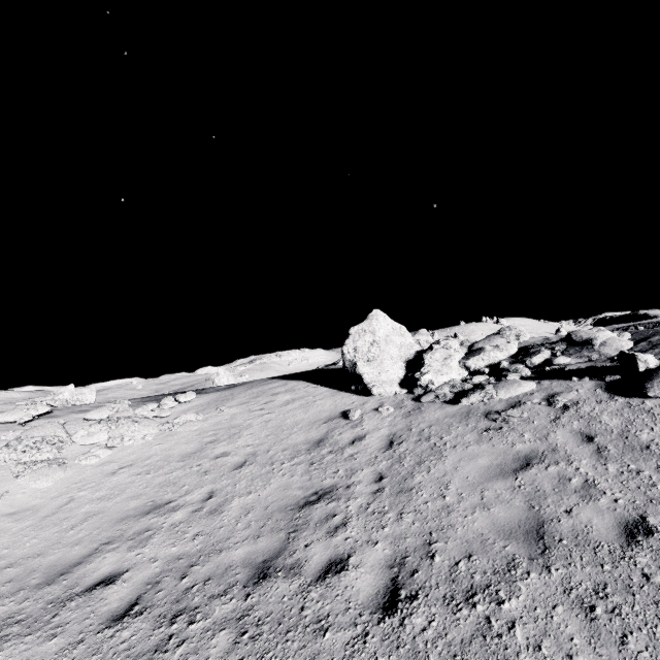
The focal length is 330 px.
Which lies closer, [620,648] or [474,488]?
[620,648]

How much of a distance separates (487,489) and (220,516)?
17.9ft

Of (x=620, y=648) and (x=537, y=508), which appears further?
(x=537, y=508)

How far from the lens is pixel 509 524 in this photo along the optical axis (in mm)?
5008

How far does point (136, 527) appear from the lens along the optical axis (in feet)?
23.7

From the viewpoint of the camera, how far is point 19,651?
4.71 metres

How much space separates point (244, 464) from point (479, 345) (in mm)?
9775

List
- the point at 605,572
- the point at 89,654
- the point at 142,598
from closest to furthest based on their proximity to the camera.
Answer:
the point at 605,572
the point at 89,654
the point at 142,598

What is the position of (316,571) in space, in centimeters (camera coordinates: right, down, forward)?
(-21, 371, 506)

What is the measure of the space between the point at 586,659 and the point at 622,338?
9296mm

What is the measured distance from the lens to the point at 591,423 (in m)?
6.82

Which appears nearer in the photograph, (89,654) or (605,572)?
(605,572)

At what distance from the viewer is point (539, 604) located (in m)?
3.76

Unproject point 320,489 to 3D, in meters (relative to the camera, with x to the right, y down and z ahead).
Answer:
(-0.22, 3.50, 7.25)

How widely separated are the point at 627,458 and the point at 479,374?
594 centimetres

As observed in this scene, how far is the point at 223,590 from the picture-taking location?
5.11m

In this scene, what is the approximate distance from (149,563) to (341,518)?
143 inches

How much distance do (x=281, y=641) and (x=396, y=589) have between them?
1.59 m

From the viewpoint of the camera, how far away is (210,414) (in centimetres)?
1370

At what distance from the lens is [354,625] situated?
4.09 m

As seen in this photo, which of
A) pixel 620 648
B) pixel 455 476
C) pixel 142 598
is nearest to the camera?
pixel 620 648

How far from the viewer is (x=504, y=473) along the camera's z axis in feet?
20.1

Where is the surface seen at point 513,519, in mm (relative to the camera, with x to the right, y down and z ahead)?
(2821, 2916, 5086)
